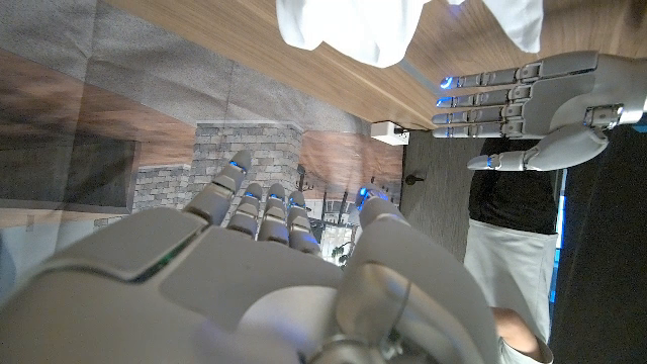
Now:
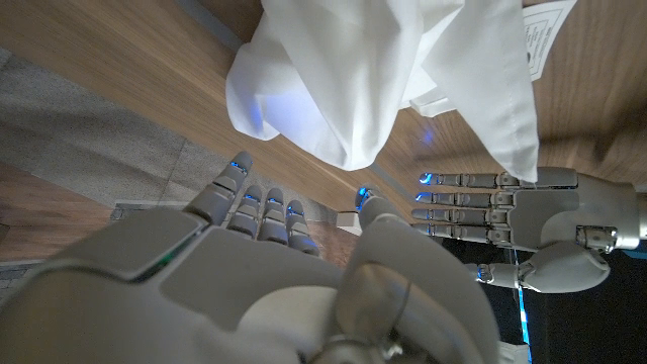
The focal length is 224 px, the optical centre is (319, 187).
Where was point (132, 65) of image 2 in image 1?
out of view
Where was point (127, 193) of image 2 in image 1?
[202, 114]
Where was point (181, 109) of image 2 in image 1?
[231, 32]
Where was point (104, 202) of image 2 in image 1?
[189, 123]
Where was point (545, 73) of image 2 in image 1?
out of view
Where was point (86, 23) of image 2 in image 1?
out of view
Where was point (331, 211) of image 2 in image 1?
[365, 123]
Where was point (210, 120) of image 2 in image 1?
[256, 39]
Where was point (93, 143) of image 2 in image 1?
[170, 74]
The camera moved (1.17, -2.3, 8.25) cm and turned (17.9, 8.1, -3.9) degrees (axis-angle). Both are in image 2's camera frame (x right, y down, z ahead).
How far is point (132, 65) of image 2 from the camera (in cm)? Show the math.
Match in image 1: out of view, so can't triangulate
Depth ~ 26.7 cm
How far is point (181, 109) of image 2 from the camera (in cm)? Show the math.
Match in image 1: (231, 32)
Lens distortion: small, but non-square pixels can throw off triangulation
Depth ~ 33.6 cm
